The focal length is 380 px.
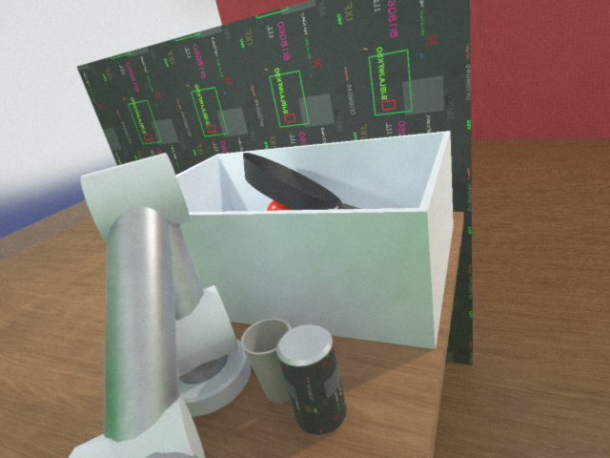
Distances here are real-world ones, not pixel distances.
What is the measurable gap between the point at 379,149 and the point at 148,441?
0.691 m

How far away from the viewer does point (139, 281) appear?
43.1cm

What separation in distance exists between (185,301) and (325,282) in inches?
7.99

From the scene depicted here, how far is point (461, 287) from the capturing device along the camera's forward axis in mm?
1252

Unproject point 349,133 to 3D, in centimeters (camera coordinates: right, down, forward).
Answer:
(13.7, -29.7, 116.3)

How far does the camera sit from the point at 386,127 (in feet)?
3.642

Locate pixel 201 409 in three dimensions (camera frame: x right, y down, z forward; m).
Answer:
(-0.141, 0.246, 0.510)

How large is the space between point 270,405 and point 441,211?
0.400 m

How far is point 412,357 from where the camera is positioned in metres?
0.540

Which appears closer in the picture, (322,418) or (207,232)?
(322,418)

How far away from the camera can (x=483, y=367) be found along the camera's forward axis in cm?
136.1

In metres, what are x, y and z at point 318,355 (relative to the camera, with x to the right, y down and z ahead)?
(0.015, 0.138, 0.411)

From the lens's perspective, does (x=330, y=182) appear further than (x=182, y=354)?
Yes

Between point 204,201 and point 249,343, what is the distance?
1.788ft

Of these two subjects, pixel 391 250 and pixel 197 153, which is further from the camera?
pixel 197 153

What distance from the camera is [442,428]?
118.4 centimetres

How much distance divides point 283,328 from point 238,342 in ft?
0.368

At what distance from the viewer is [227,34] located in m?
1.176

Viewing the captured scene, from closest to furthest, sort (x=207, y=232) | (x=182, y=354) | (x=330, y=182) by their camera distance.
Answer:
(x=182, y=354)
(x=207, y=232)
(x=330, y=182)

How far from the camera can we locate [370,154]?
854 millimetres

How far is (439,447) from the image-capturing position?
1.132 metres

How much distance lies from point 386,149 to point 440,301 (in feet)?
1.222

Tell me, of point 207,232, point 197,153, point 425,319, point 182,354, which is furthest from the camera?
point 197,153
